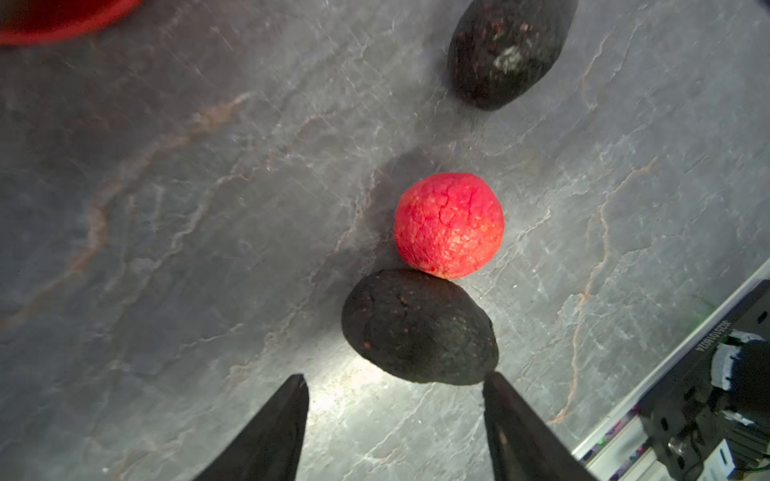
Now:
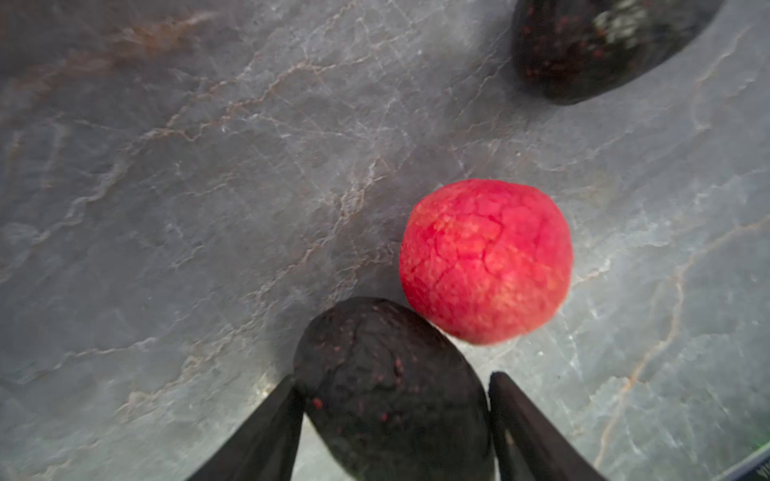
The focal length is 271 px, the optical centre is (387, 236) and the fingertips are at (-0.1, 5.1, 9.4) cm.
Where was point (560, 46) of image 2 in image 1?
[478, 78]
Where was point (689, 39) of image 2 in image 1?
[552, 61]
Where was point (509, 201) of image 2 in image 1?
[452, 182]
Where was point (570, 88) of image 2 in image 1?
[491, 101]
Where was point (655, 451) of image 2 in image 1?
[614, 345]
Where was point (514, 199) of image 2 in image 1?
[455, 181]
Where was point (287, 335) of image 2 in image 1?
[334, 304]
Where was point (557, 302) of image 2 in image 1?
[489, 238]
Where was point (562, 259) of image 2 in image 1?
[488, 211]
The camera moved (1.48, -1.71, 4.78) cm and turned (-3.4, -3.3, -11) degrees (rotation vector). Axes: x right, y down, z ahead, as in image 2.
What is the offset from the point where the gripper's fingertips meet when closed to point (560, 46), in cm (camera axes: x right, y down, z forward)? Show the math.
Match in image 1: (478, 78)
Lens distortion: small, but non-square pixels can throw off triangulation
Depth by eye ≈ 9.1 cm
Right of the camera ≈ 5.8 cm
Down from the camera ≈ -6.0 cm
From the fingertips = (right, down, depth) - fingertips = (5.8, -6.0, 9.1) - (-0.1, 5.1, 9.4) = (5.9, -11.1, -0.3) cm
Between the fingers? no
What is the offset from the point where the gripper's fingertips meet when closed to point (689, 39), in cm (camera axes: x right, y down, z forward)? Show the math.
Match in image 1: (552, 61)
Lens distortion: small, but non-square pixels can throw off triangulation
Depth by eye ≈ 8.6 cm
Right of the camera ≈ 9.7 cm
Down from the camera ≈ -5.9 cm
From the fingertips = (right, down, depth) - fingertips = (9.7, -5.9, 8.6) - (-0.1, 5.1, 9.4) = (9.8, -11.0, -0.8) cm
Between the fingers? no
